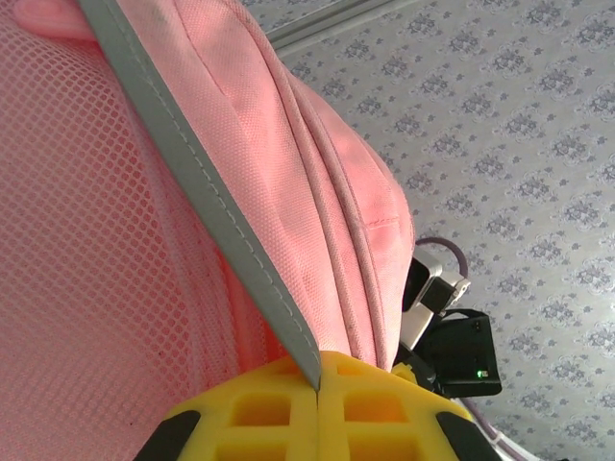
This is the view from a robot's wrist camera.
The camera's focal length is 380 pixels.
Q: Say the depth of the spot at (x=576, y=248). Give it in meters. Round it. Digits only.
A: 0.67
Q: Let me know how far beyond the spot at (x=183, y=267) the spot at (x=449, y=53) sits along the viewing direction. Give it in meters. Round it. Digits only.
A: 0.60
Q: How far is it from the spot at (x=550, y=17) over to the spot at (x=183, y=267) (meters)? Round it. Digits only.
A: 0.79
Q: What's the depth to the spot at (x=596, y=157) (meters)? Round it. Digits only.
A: 0.64
